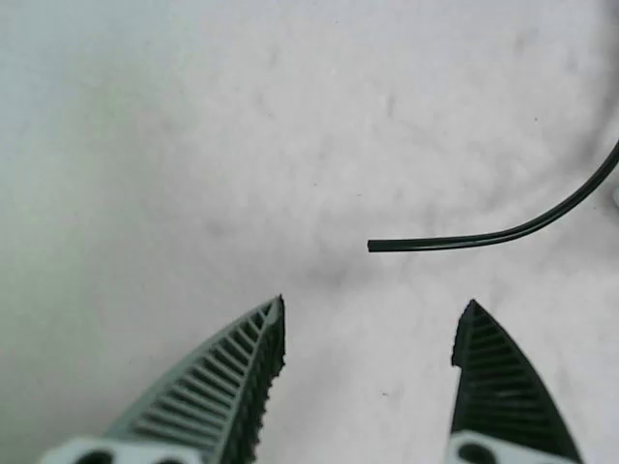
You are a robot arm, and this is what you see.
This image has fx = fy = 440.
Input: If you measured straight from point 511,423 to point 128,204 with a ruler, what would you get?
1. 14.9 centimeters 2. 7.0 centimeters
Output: 1
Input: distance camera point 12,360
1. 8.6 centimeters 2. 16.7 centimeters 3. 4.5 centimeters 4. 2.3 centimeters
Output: 2
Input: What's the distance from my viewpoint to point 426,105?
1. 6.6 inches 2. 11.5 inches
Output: 1
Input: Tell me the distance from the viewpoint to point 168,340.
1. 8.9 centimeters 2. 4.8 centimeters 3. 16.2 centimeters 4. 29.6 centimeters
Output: 3
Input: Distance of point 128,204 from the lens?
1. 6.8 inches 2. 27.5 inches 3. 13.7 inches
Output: 1
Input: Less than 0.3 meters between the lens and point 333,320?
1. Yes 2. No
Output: 1
